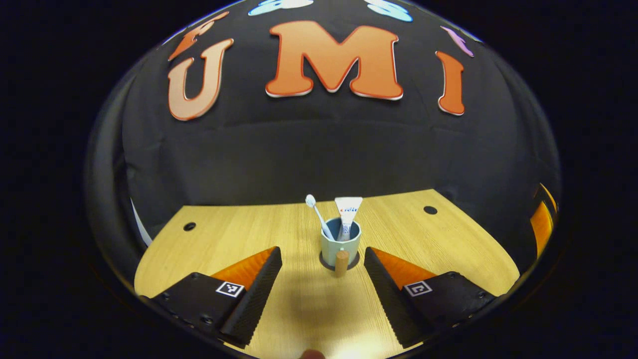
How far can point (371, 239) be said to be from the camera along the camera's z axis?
350mm

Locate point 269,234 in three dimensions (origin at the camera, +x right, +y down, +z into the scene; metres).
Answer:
(-0.128, 0.150, 0.384)

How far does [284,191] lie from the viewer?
47.5 cm

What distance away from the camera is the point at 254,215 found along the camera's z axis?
1.485ft

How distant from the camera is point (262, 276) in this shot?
80mm

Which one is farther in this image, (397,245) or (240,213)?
(240,213)

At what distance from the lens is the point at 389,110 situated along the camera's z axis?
35.6cm

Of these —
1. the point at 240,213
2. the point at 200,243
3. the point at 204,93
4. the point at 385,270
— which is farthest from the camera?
the point at 240,213

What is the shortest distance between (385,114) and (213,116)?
1.489 ft

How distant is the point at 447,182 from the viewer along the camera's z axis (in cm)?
50.9

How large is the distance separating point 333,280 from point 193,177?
535 mm

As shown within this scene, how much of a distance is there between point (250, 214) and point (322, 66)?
0.504 meters

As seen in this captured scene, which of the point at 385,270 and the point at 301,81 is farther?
the point at 301,81

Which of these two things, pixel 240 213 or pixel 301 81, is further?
pixel 240 213

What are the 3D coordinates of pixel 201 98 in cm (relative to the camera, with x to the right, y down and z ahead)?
(-30.6, -25.1, 27.0)

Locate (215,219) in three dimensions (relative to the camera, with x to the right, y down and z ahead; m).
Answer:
(-0.338, 0.133, 0.432)

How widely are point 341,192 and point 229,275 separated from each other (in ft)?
1.446

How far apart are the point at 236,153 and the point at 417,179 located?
0.588m

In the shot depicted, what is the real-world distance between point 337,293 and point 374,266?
20.2cm

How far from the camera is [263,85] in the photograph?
29.0 centimetres

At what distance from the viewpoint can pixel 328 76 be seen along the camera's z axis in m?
0.287

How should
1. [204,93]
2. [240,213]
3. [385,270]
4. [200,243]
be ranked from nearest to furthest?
[385,270], [204,93], [200,243], [240,213]

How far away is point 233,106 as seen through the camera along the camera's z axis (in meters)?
0.308
